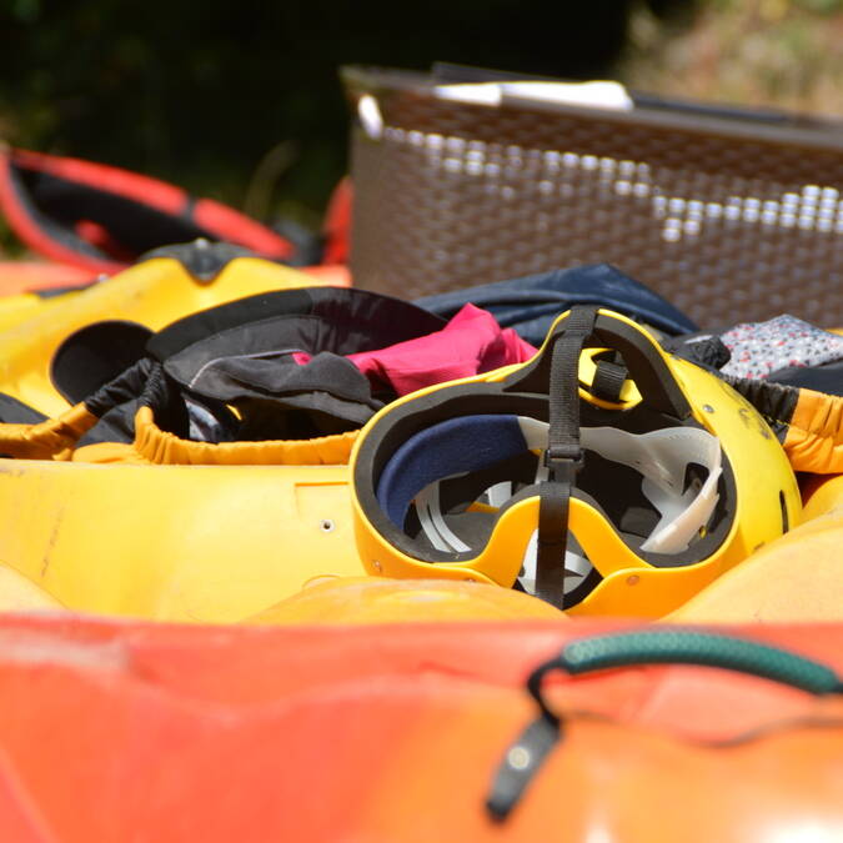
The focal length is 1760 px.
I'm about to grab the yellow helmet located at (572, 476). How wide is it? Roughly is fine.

roughly 19 centimeters

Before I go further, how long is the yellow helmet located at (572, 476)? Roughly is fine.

roughly 27 centimeters

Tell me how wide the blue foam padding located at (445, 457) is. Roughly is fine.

roughly 3 centimeters

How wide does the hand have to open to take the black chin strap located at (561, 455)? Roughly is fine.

roughly 2 centimeters

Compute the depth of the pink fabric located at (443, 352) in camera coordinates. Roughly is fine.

roughly 120 centimeters

